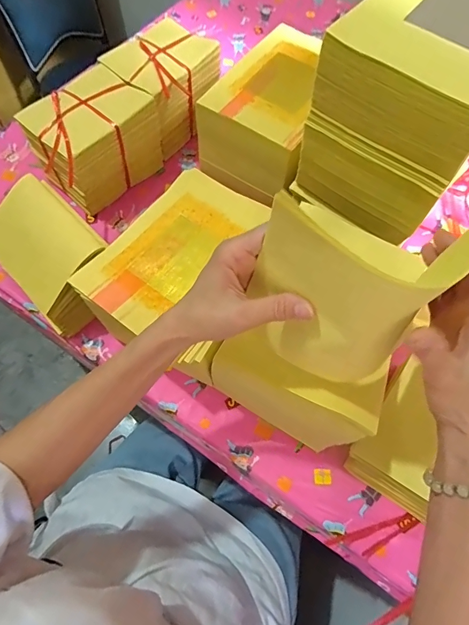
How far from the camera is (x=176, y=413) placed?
50.1cm

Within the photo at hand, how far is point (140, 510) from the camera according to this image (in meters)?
0.558

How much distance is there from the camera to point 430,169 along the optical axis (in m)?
0.376

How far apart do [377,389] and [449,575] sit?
0.496ft

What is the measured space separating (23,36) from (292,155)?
105.4cm

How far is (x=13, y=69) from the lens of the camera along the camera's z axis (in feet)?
4.092

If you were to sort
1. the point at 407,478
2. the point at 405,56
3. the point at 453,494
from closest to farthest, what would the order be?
the point at 453,494 → the point at 405,56 → the point at 407,478

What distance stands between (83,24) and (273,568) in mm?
1512

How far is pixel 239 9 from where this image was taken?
2.842 feet

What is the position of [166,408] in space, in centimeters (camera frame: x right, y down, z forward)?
(-8.8, 12.5, 50.2)

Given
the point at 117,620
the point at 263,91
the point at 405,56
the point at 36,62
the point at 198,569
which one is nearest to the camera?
the point at 117,620

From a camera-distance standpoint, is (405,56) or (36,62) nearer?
(405,56)

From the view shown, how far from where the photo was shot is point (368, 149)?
408 millimetres

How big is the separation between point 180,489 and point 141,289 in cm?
34.5

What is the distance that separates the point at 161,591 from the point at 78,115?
1.989ft

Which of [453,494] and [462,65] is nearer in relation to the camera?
[453,494]

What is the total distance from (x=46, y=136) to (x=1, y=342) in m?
0.988

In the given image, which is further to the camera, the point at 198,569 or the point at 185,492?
the point at 185,492

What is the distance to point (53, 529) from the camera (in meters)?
0.516

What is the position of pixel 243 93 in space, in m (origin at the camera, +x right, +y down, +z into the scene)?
(0.012, -0.306, 0.541)

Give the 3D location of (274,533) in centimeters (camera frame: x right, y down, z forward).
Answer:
(6.0, 33.3, 58.2)

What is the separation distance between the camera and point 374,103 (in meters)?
0.366

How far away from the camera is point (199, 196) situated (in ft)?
1.646
